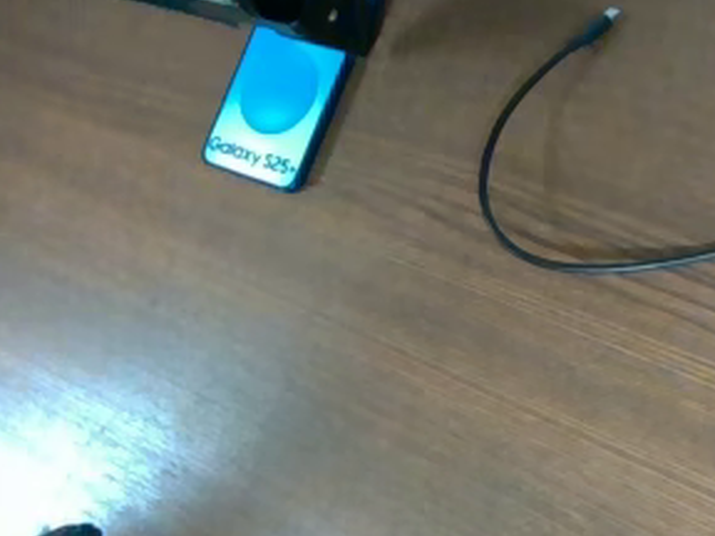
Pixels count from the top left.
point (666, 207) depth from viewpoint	36.9 centimeters
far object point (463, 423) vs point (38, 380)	point (38, 380)
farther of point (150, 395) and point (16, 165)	point (16, 165)
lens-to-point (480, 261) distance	41.2 centimeters
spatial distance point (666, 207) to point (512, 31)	13.4 centimeters
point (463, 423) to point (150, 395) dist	19.9 centimeters
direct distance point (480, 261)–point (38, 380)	30.2 centimeters
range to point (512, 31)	43.2 centimeters
